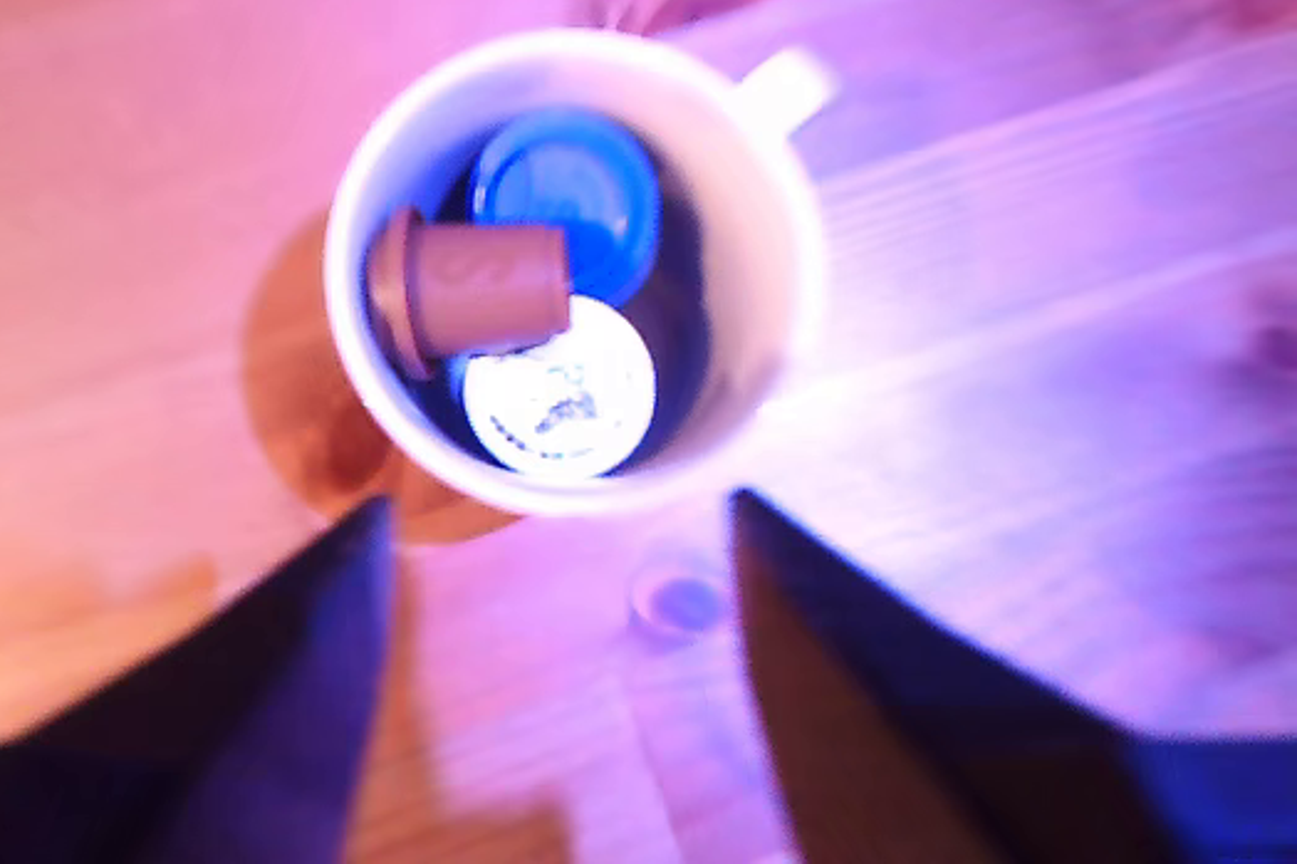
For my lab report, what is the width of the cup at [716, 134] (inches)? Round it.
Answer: About 3 in, judging by the image.
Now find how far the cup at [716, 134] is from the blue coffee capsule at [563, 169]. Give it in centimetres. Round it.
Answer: The distance is about 3 cm.
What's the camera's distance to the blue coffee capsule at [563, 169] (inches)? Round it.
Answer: 8 in, roughly.
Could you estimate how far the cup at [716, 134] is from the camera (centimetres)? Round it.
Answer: 20 cm or so.
